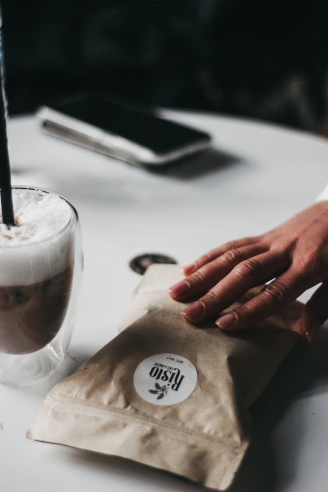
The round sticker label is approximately 39 mm in width.
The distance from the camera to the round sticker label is 489 mm.
